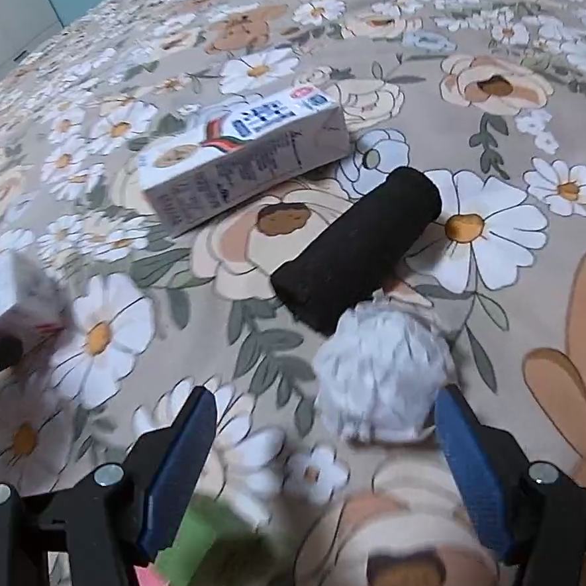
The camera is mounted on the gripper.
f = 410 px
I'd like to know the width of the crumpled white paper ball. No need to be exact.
roughly 2 in
